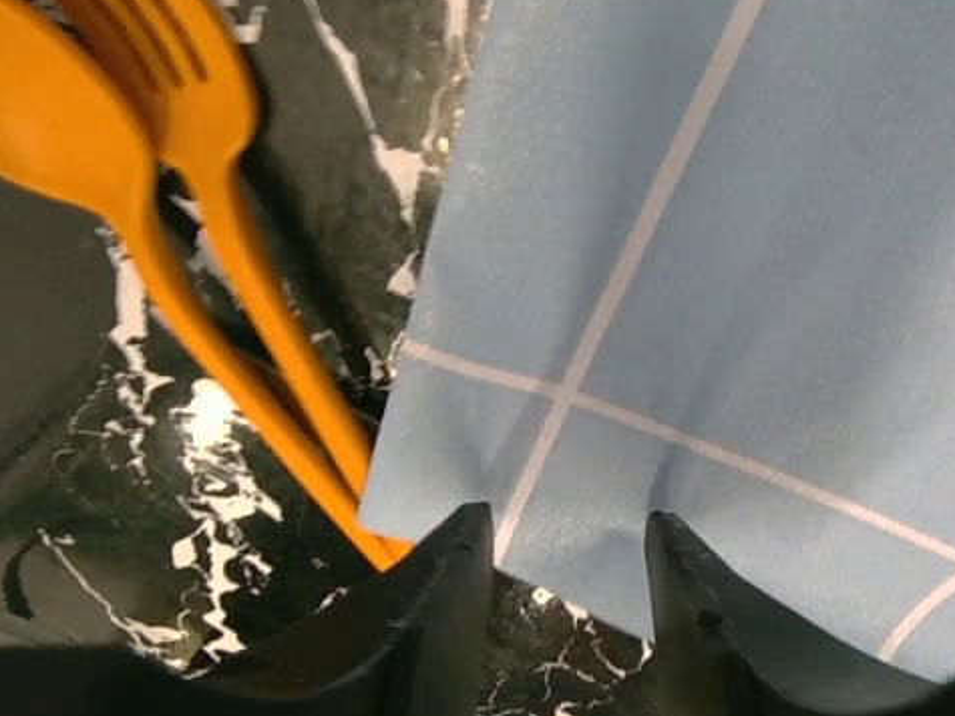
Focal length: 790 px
[request] Figure out whether the orange spoon @ (65, 137) lies left or right of the hand.
[reply] left
[request] Along the approach vector, what's the offset from the TCP to the orange spoon @ (65, 137) (cm)?
[reply] about 2.8 cm
